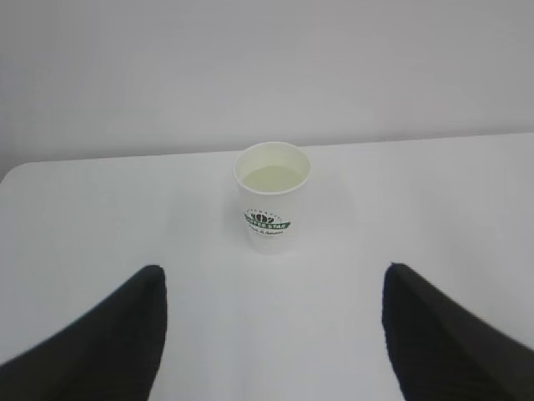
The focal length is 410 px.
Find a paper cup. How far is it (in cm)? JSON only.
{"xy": [271, 198], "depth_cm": 40.5}
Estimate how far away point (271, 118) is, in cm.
63.9
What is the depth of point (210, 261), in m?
0.48
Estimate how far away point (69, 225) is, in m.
0.53
